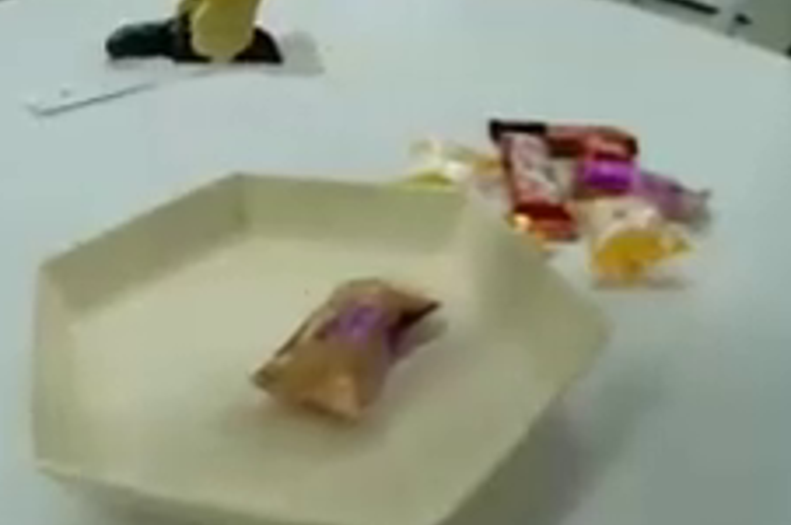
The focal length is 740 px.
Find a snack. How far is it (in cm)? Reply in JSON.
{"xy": [330, 369], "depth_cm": 25.3}
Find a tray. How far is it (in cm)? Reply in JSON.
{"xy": [159, 316], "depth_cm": 30.5}
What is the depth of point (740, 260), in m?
0.359
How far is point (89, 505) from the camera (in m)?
0.227
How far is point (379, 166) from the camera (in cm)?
44.5
